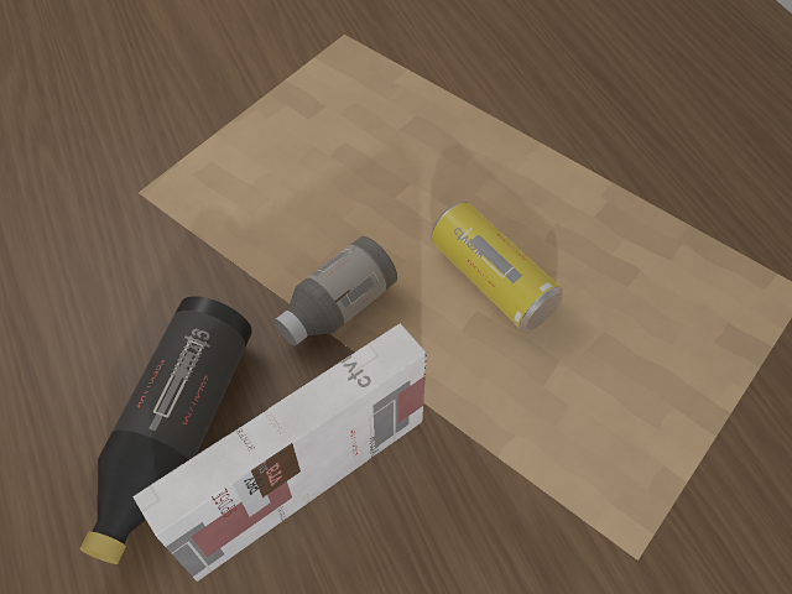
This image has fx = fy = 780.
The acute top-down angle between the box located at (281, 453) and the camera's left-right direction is 37 degrees.
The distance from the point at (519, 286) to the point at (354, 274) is 0.15 metres.
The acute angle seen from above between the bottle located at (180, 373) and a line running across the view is 73 degrees.
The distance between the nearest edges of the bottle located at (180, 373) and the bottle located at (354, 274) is 0.02 metres.
